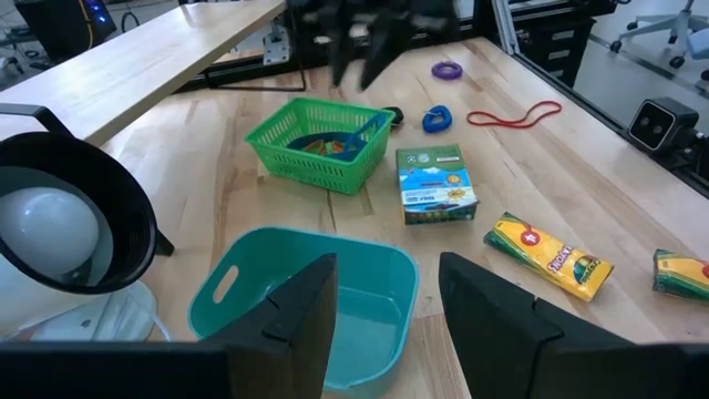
If the gripper moved sideways into the yellow crayon packet at (565,265), which side of the gripper, right or left, would trail behind the contact, as the camera sees it? -> Left.
Should someone who says the yellow crayon packet at (565,265) appears right of the gripper in the wrist camera view be corrected? -> No.
